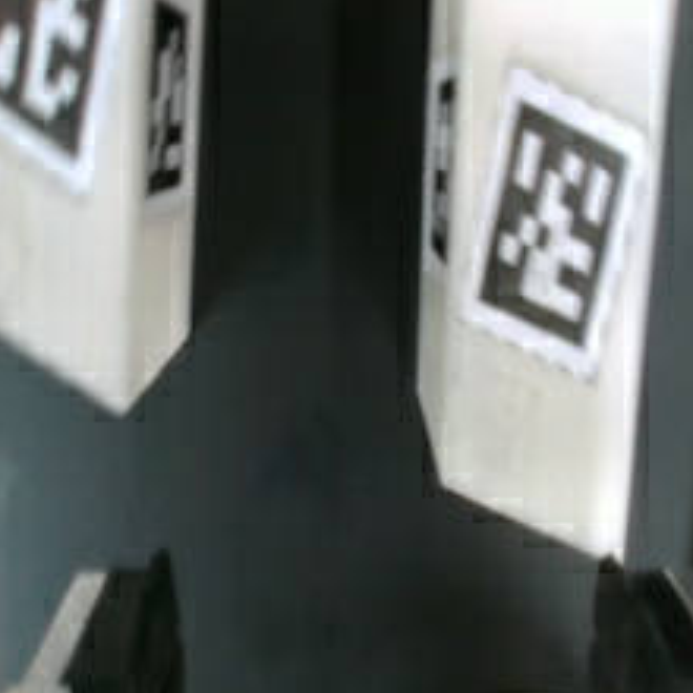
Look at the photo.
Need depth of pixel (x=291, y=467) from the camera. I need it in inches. 5.0
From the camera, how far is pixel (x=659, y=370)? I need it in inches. 4.9
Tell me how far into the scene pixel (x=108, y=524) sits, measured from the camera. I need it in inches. 5.1
